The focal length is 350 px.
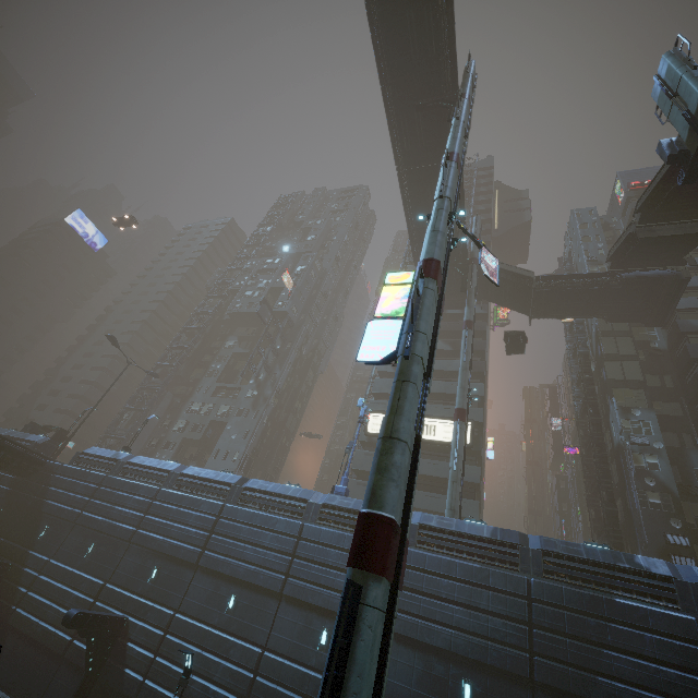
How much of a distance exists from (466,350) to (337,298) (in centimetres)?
4170

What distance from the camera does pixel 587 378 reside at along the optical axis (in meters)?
34.6

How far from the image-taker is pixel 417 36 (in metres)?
24.8

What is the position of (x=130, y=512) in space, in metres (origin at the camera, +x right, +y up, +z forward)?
(-15.56, -11.60, 24.83)

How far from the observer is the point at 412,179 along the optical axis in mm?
32594

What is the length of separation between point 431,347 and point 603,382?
30704 millimetres

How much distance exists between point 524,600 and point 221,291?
2667 inches

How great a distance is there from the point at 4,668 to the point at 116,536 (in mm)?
8097

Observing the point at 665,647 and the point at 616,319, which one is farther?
the point at 616,319

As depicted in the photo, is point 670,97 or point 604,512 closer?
point 670,97

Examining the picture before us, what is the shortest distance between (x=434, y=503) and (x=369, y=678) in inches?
1030

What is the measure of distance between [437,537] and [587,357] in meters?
27.9

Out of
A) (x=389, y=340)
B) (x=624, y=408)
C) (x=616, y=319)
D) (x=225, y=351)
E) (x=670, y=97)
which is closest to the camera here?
(x=389, y=340)

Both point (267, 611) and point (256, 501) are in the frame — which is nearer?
point (267, 611)

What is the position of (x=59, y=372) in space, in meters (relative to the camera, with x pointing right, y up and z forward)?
(-56.00, -4.54, 67.50)

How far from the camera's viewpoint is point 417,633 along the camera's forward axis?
630 inches

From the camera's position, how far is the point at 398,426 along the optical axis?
28.8 ft

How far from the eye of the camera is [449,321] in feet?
148

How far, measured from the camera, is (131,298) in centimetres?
7944

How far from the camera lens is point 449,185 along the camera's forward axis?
16016mm

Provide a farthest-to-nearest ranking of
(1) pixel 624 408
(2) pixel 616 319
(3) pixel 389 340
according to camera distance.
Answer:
(2) pixel 616 319, (1) pixel 624 408, (3) pixel 389 340

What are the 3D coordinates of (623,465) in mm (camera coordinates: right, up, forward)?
(21736, -9204, 27656)

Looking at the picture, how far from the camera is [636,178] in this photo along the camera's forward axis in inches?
1880
